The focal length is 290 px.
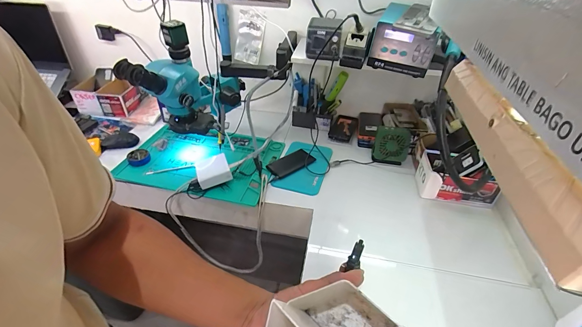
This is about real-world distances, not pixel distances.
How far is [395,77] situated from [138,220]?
31.39 inches

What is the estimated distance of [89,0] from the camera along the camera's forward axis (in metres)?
0.94

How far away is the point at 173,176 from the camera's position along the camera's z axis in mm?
815

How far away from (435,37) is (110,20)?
101.1 cm

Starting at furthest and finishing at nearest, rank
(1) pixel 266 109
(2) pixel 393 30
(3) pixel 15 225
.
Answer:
(1) pixel 266 109 → (2) pixel 393 30 → (3) pixel 15 225

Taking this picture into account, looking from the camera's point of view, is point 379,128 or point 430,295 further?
point 379,128

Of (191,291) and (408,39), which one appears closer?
(191,291)

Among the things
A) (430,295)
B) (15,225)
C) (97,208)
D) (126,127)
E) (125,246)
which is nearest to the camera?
(15,225)

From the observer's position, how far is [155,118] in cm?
102.1

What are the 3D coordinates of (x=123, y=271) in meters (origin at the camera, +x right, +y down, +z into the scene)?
(-0.192, 0.124, 0.331)

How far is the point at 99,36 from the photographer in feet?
3.28

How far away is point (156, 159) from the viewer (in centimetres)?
87.3

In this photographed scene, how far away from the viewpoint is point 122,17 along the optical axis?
3.186 feet

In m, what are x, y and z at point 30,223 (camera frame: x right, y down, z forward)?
(-0.167, 0.039, 0.185)

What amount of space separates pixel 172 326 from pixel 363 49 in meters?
1.32

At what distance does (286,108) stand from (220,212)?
47.7 centimetres

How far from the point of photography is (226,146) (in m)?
0.92

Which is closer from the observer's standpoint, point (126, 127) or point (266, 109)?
point (126, 127)

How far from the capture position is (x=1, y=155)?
16.9 centimetres

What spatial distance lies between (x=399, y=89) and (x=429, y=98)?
10.9 cm

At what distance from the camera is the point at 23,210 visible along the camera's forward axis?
0.595ft

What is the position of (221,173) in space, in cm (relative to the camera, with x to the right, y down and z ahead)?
(-18.5, 2.7, 76.8)

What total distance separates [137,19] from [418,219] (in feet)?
3.59
